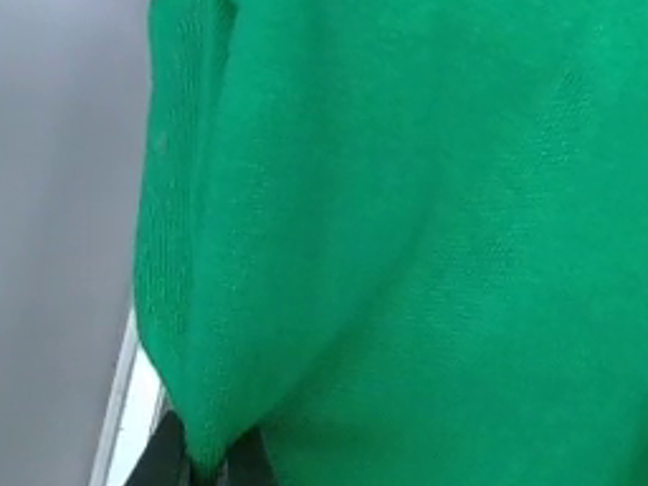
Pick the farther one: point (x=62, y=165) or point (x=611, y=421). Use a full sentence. Between point (x=62, y=165) and point (x=611, y=421), the object deeper in the scene is point (x=62, y=165).
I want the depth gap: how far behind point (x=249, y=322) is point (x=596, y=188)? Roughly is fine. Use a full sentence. Relative to the camera, point (x=596, y=188) is deeper than point (x=249, y=322) by 22 mm.
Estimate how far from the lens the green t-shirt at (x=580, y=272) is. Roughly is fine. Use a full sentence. The z-distance from the camera to the green t-shirt at (x=580, y=272) is 164 mm.
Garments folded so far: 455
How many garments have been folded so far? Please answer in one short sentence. So far, 455 garments have been folded.
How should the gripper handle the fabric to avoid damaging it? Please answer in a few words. Grip gently and avoid pulling sharply.
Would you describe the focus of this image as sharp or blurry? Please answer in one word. Blurry
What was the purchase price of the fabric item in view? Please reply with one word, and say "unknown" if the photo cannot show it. Unknown
